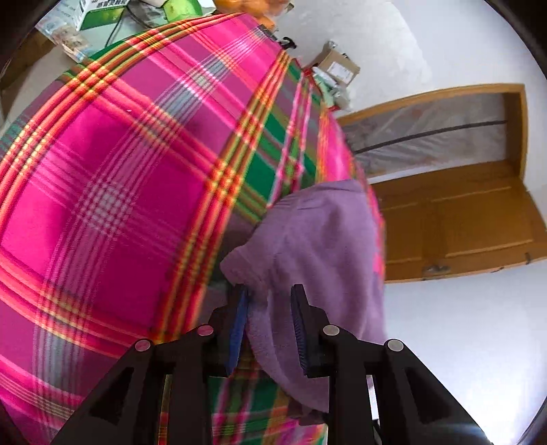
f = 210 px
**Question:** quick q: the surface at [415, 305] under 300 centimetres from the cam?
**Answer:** yep

